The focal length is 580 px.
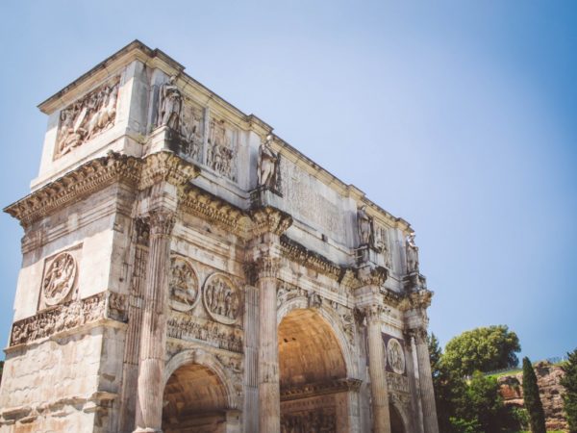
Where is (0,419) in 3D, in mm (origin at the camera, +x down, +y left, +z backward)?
(4608, 6556, -13305)

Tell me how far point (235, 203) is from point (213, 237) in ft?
4.88

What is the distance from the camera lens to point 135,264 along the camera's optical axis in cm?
1288

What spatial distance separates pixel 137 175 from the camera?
1347 centimetres

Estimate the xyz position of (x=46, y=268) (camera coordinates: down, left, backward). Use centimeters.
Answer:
(127, 587, -1418)

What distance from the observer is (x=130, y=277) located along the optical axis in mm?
12664

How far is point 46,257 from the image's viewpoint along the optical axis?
567 inches

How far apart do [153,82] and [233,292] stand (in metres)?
5.74

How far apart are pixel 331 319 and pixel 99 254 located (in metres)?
8.24

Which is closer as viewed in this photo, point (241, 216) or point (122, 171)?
point (122, 171)

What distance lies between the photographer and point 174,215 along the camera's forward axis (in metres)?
13.1

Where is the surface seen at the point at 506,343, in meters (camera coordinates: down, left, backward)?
(12.37, -21.31, -57.19)

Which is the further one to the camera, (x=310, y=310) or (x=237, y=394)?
(x=310, y=310)

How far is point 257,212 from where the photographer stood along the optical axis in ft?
51.4

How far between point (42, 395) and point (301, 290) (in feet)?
25.3

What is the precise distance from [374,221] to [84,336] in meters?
13.8

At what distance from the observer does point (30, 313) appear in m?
14.0

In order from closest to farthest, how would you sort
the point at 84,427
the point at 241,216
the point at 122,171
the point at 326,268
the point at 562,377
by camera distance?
the point at 84,427, the point at 122,171, the point at 241,216, the point at 326,268, the point at 562,377

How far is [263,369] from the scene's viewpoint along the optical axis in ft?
47.2

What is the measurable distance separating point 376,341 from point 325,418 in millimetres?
2945

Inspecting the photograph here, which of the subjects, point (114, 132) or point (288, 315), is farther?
point (288, 315)

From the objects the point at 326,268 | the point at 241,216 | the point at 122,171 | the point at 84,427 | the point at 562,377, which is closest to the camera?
the point at 84,427

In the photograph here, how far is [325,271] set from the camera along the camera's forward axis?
61.2 ft
